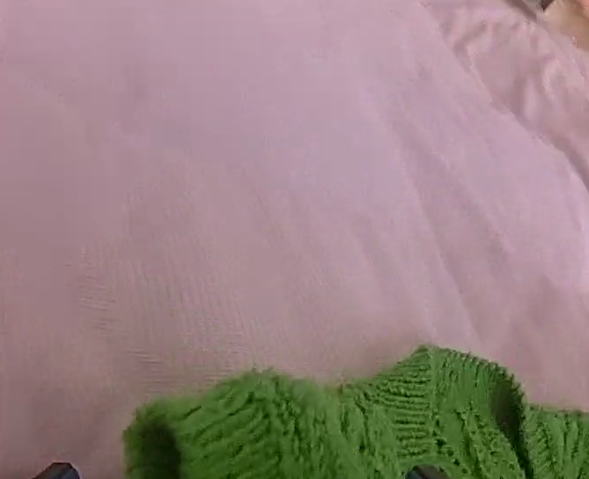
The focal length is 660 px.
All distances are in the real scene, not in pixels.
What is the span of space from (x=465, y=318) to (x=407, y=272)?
0.136ft

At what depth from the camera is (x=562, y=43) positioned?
1.106 meters

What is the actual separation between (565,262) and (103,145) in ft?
1.223

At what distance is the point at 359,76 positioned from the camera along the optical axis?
43.7 cm

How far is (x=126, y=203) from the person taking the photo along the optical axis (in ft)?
0.685

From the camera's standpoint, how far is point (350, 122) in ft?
1.218

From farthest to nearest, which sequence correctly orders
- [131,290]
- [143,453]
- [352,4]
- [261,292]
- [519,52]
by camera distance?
1. [519,52]
2. [352,4]
3. [261,292]
4. [131,290]
5. [143,453]

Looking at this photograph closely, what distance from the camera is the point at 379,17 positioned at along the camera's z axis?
0.605 m

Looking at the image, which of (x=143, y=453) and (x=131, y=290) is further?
(x=131, y=290)

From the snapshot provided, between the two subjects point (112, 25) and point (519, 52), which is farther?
point (519, 52)

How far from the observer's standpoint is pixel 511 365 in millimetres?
322

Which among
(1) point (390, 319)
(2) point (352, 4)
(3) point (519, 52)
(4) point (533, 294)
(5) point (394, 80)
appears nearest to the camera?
(1) point (390, 319)

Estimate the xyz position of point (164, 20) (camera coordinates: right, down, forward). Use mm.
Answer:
(-61, -106, 298)

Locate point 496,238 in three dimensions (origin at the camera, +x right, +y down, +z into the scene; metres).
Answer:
(0.131, -0.003, 0.410)

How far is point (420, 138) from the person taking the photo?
1.420 ft

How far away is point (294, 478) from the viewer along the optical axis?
14.0 cm

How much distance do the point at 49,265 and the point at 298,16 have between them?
33.0 cm

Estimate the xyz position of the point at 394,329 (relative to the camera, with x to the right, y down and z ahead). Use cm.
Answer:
(4.2, 3.7, 27.1)

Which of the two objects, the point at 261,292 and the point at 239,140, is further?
the point at 239,140

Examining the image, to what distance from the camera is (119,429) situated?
6.09 inches

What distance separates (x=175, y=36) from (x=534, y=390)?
0.830ft

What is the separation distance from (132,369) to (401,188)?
227 mm

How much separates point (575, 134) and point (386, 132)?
1.342 feet
